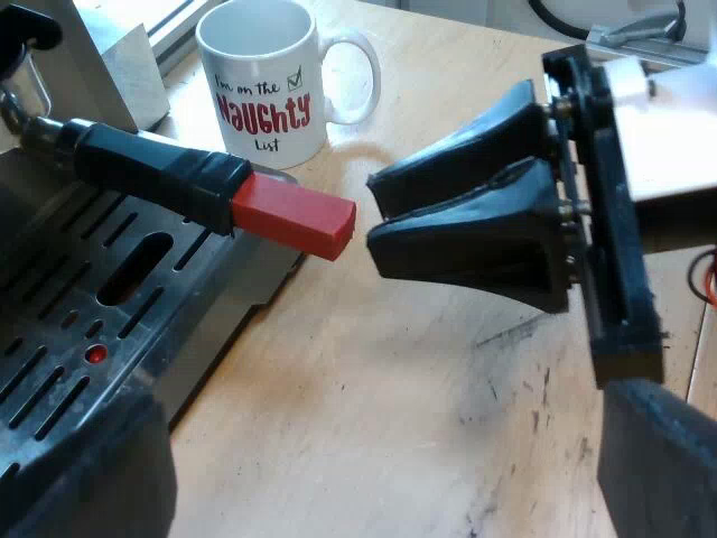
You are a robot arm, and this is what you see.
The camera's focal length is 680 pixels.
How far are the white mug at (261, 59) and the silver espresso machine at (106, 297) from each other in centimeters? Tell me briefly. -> Just about 18.2 cm.
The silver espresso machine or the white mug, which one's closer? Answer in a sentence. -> The silver espresso machine is nearer.
